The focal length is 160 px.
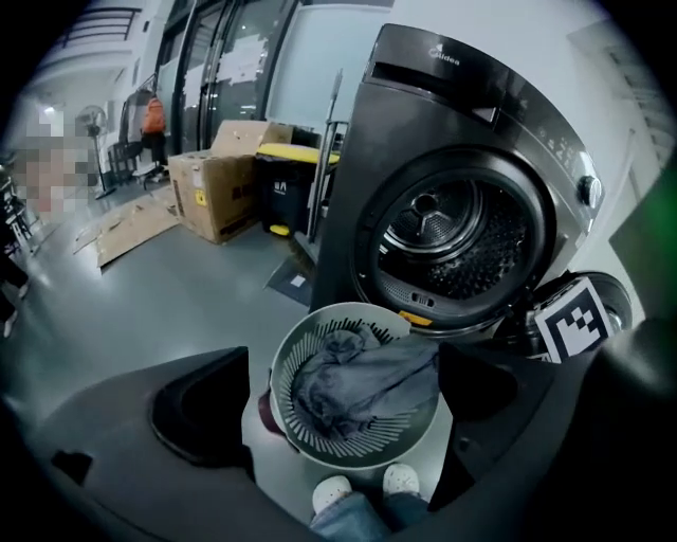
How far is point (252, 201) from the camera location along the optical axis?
3.034 feet

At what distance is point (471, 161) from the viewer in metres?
0.17

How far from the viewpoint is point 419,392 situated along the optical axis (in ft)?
0.94

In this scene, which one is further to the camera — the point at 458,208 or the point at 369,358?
the point at 458,208

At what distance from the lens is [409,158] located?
202mm

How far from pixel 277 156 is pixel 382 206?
2.289 ft

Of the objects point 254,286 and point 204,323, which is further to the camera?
point 254,286

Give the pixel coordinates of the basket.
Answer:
[291, 365]

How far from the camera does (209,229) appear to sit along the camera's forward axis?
74.3 cm

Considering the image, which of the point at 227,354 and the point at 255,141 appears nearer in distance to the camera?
the point at 227,354

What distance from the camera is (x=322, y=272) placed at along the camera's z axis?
0.39m

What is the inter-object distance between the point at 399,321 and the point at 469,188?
25.06 inches

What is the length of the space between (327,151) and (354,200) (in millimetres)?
346

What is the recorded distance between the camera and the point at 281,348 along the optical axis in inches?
10.48

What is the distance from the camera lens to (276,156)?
650mm

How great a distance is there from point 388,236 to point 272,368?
703mm

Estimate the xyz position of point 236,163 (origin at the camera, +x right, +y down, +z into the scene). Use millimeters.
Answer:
(-570, -575, 671)

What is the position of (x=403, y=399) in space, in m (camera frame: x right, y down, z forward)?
(0.139, 0.295, 0.289)

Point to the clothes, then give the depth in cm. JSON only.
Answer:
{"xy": [360, 382], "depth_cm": 34.7}
